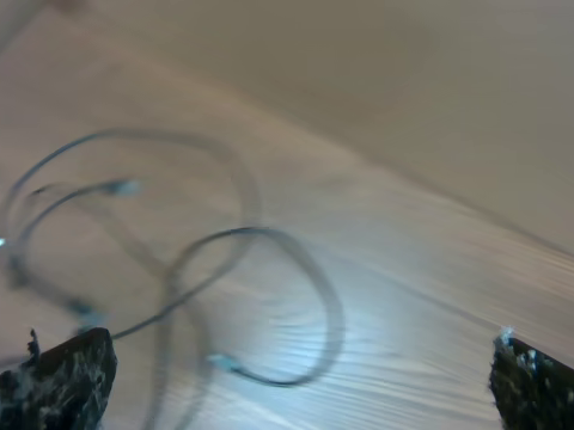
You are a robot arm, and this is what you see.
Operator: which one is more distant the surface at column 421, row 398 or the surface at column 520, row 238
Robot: surface at column 520, row 238
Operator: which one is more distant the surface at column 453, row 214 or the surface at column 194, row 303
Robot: surface at column 453, row 214
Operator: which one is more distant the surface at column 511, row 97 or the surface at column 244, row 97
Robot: surface at column 244, row 97
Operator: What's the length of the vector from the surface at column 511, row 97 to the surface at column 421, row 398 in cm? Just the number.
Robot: 37.9
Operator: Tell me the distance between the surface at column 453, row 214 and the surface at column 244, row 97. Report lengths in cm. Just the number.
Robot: 36.4
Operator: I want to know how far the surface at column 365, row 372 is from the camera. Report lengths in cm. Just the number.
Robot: 48.7
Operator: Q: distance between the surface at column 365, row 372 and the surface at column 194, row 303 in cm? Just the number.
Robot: 23.1
